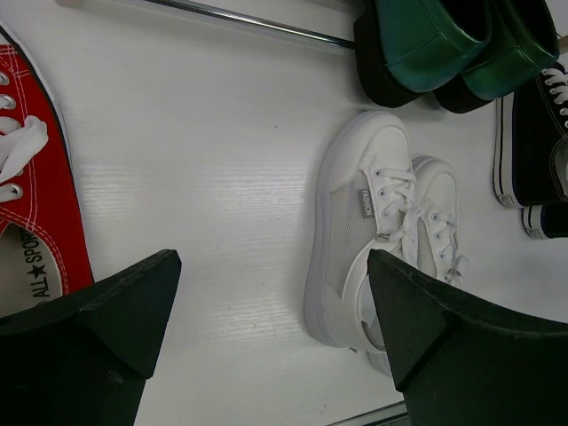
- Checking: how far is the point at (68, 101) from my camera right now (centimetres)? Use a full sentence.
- Measured from the camera, the point at (68, 101) is 26.6 centimeters away.
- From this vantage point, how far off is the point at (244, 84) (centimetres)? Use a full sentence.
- From the lens, the point at (244, 84) is about 32.7 centimeters away.
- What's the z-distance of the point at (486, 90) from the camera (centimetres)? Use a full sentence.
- In this image, the depth of the point at (486, 90) is roughly 35.0 centimeters.
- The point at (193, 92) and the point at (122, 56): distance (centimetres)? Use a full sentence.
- distance from the point at (193, 92) to the point at (122, 56) is roughly 6.1 centimeters
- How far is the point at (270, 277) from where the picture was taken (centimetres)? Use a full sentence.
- The distance between the camera and the point at (270, 277) comes out to 33.2 centimeters.
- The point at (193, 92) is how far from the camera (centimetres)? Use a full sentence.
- The point at (193, 92) lies at roughly 30.7 centimeters from the camera.
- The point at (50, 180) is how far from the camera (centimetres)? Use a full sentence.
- By my estimate, the point at (50, 180) is 21.9 centimeters from the camera.
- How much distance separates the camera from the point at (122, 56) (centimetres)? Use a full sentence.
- Along the camera's viewing axis, the point at (122, 56) is 28.3 centimeters out.
